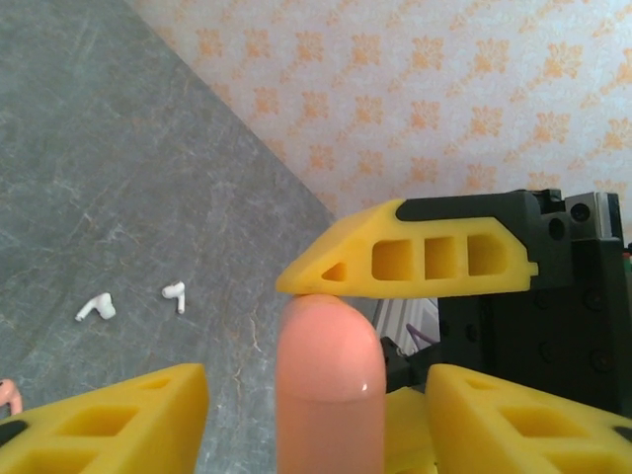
The distance between the lens and the grey table at (79, 148) is 422mm.
From the viewpoint of this photo, pixel (172, 300) is 397mm away.
The segment joining the pink case at (329, 385) and the grey table at (79, 148) has a length of 454mm.
Between the pink case at (329, 385) and pixel (568, 41), the nearer to the camera turns out to be the pink case at (329, 385).
From the viewpoint of this photo, pixel (581, 214) is 118mm away.
The depth of pixel (499, 183) is 649mm.
The distance from pixel (568, 41) to pixel (172, 300) is 617mm.
